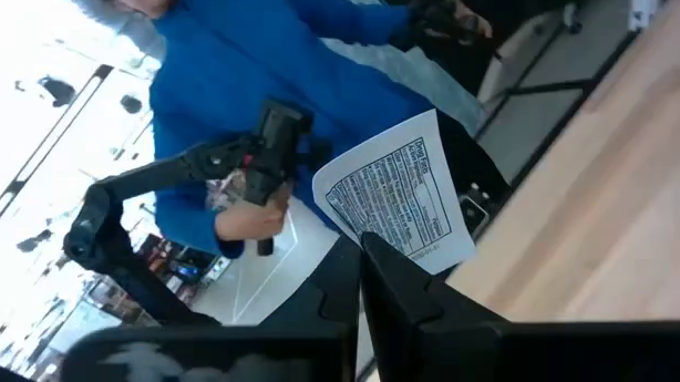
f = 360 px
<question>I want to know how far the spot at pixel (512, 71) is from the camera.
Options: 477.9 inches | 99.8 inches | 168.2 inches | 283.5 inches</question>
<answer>99.8 inches</answer>
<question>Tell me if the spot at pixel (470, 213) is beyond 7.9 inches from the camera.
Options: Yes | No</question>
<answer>Yes</answer>
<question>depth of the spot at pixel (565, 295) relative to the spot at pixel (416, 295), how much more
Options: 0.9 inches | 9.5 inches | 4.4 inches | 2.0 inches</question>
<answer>9.5 inches</answer>
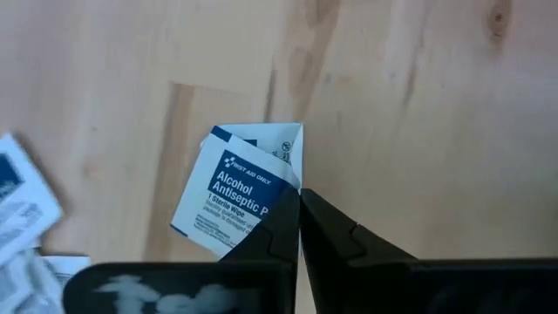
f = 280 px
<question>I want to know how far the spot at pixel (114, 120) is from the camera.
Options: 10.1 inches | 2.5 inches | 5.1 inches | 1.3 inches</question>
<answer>5.1 inches</answer>
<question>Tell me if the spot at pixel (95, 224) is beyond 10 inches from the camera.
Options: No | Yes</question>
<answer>No</answer>
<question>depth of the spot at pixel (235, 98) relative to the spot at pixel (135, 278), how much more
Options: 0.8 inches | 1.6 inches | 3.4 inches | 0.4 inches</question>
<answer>3.4 inches</answer>
